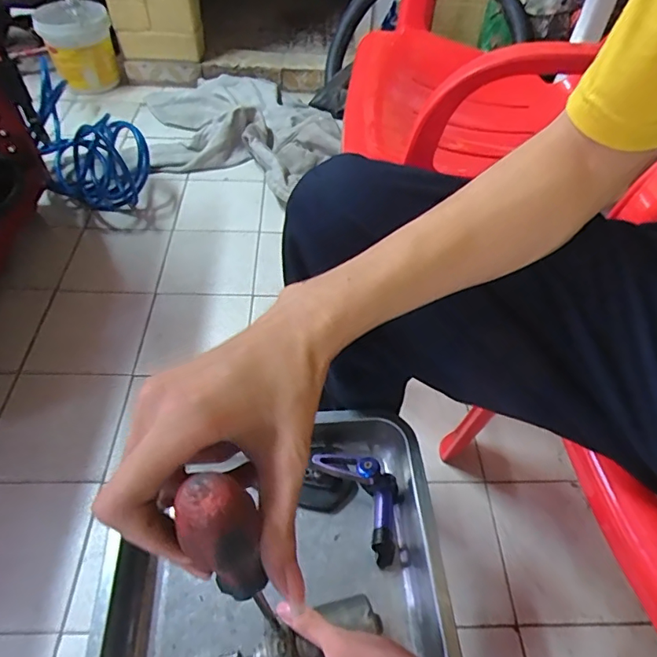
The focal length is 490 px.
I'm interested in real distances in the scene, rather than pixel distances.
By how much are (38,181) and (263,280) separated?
0.64 m

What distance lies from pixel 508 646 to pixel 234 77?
5.352ft

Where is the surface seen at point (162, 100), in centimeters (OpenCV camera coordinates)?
(-53.6, -73.4, 159.1)

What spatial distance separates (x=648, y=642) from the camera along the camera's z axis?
67.2cm

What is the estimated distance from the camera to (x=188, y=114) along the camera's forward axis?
58.74 inches

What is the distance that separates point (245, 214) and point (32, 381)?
23.93 inches

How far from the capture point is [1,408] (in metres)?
0.86

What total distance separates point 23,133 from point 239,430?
1205 millimetres

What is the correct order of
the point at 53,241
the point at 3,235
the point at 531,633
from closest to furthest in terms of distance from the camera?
the point at 531,633
the point at 3,235
the point at 53,241

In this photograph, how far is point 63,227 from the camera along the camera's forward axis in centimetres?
120.9

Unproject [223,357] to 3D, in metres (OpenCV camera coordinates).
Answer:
(-0.051, 0.014, 0.240)

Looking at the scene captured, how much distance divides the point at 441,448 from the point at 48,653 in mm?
617

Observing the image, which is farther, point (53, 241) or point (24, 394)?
point (53, 241)

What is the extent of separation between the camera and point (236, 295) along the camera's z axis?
3.491 feet

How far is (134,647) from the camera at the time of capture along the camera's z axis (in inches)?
16.39

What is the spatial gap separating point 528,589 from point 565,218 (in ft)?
1.97

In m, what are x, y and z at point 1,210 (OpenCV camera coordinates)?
(-0.661, -0.239, 0.996)

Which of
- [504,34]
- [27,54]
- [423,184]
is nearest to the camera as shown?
[423,184]

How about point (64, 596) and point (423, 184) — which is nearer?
point (423, 184)

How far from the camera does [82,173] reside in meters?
1.22

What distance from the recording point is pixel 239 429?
0.22 meters

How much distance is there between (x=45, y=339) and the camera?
0.93 m

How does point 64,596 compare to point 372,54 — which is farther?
point 372,54
